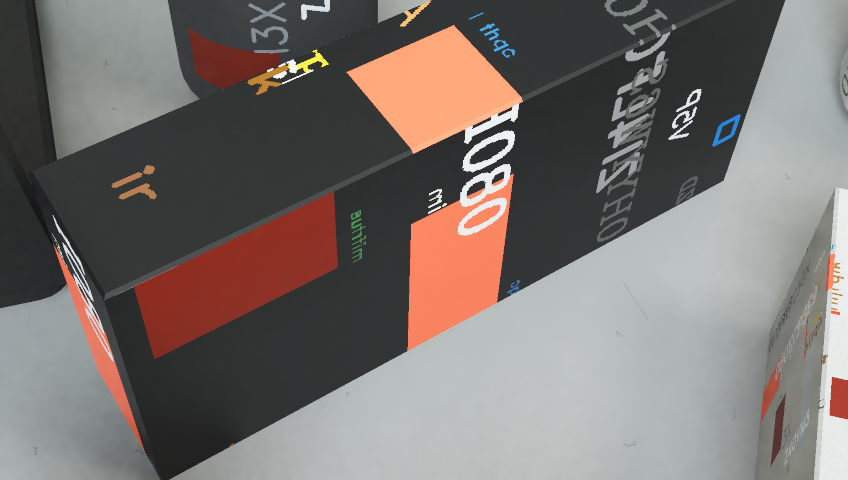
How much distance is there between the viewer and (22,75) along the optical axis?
1.226ft

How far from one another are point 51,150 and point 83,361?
6.8cm

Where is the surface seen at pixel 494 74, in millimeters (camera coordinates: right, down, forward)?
(16, -37, 282)

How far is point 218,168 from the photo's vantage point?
26.3cm

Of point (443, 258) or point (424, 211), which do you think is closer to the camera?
point (424, 211)

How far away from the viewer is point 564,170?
0.311 meters

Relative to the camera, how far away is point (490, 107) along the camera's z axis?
0.275 m

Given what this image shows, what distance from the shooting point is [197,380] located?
0.283m

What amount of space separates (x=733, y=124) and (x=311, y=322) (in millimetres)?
135

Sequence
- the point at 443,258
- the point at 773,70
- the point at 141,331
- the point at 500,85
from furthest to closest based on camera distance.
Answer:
the point at 773,70
the point at 443,258
the point at 500,85
the point at 141,331

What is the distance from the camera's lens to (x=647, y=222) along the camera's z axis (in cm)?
36.1

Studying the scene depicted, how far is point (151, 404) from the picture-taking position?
0.916ft

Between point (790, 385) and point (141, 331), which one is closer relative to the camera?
point (141, 331)

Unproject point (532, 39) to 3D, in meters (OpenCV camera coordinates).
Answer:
(0.025, -0.047, 0.289)

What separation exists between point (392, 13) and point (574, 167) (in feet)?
0.406

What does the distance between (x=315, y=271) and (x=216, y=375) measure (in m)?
0.034

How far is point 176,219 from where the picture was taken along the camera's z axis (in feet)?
0.835

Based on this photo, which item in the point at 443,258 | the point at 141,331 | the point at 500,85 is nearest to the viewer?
the point at 141,331

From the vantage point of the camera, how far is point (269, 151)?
0.266 meters

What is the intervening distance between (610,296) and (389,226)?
0.290 ft

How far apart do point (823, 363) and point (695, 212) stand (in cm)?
10.9

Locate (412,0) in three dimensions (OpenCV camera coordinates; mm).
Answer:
(-4, -80, 415)

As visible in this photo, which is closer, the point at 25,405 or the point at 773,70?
the point at 25,405
